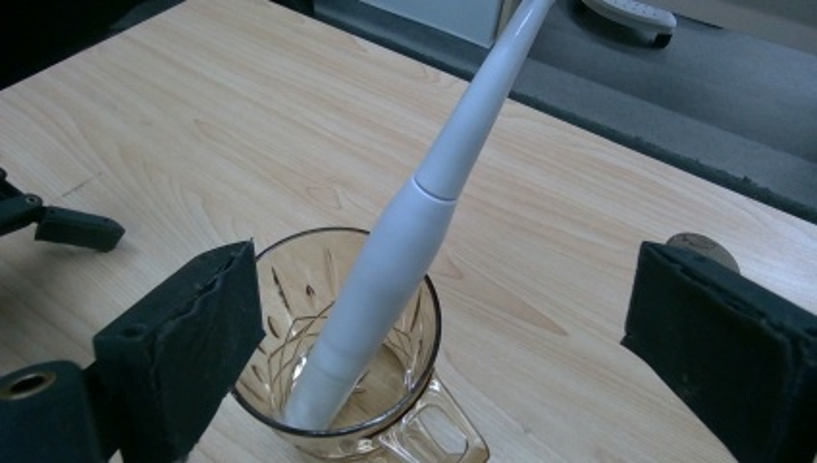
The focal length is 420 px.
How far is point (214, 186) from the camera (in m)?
0.30
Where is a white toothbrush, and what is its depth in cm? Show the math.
Location: (434, 193)
Edge pixels: (393, 197), (448, 228)
Span in the image = sqrt((448 - 393)**2 + (228 - 197)**2) = 63 px
Physical span ~ 2.0 cm
Distance from the camera = focal length * physical span / span in the image = 420 * 2.0 / 63 = 13.3 cm
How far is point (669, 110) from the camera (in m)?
1.31
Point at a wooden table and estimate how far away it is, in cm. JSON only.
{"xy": [193, 116], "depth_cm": 34.4}
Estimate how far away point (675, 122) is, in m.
1.28
